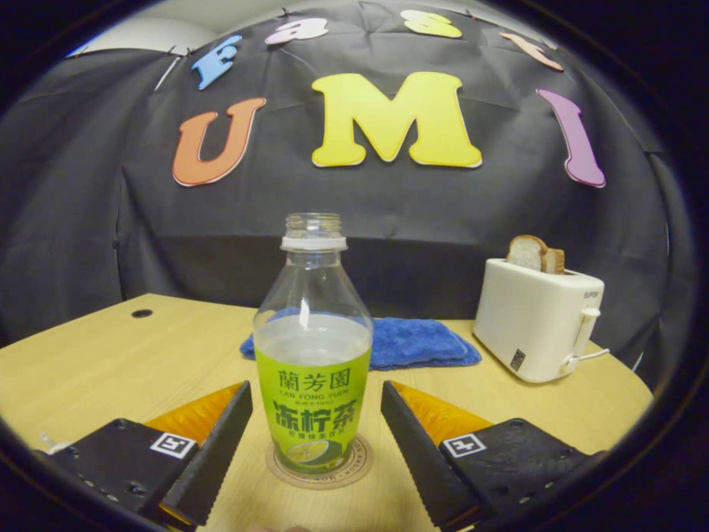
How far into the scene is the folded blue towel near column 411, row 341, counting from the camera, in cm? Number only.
37.7
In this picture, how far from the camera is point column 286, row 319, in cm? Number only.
11.1
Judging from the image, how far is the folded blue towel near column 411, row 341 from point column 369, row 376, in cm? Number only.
9.9
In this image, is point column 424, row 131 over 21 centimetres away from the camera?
Yes
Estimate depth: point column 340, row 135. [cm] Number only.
48.6
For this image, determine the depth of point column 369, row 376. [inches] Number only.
12.4
